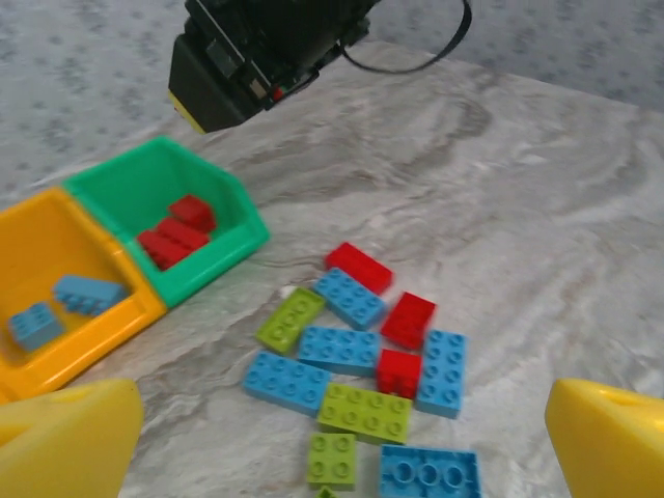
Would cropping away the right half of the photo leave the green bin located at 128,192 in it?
yes

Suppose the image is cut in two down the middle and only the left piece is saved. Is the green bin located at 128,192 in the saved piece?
yes

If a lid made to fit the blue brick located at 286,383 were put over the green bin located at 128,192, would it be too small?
yes

